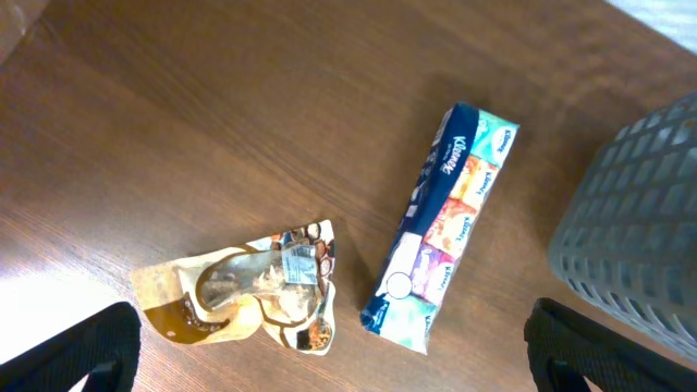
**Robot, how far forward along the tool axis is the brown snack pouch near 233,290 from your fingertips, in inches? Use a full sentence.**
The approach-axis offset between the TCP and the brown snack pouch near 233,290 is 8.8 inches.

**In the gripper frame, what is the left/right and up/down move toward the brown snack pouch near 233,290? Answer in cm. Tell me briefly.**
Go 12.4 centimeters to the left and 18.2 centimeters down.

